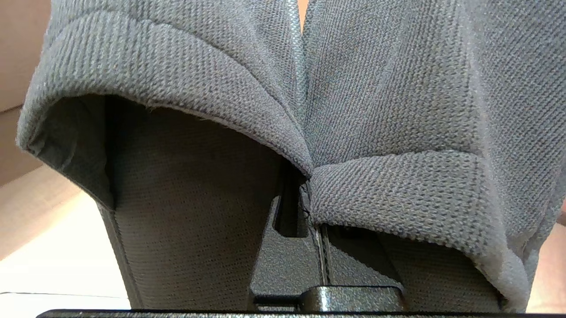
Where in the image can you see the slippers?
[274,88]

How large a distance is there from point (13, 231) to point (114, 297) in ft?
1.235

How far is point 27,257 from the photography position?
0.748 metres

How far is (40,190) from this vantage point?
2.935 feet

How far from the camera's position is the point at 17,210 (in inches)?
33.07

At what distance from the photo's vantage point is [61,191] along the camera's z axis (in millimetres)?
896

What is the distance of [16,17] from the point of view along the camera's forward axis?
1.011 m

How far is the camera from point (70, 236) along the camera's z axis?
0.799 meters

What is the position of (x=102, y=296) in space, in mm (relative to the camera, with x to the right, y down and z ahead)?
(-449, 336, 698)

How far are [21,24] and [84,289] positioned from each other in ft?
3.251

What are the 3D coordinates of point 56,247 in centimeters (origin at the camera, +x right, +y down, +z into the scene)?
(-62.3, 23.9, 77.4)

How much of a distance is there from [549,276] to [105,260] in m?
1.224

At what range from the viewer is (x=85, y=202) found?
87.7cm

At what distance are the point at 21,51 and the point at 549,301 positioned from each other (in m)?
1.889

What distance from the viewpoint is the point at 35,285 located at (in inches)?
27.63
